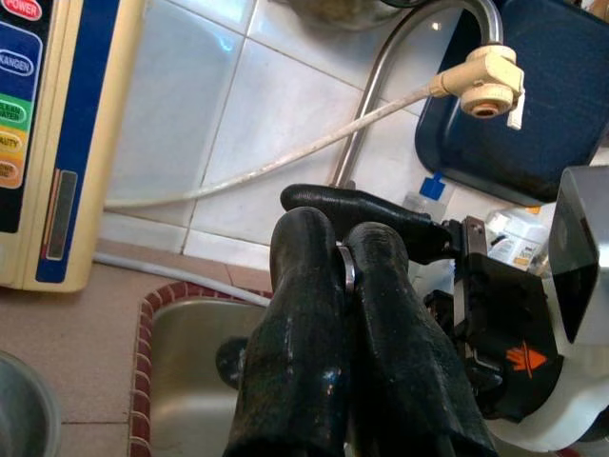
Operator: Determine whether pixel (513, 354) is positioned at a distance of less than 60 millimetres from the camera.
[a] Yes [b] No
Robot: [b]
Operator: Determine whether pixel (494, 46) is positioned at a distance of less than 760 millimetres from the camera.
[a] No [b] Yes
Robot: [b]
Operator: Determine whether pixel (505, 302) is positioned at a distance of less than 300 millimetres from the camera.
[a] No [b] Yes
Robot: [b]
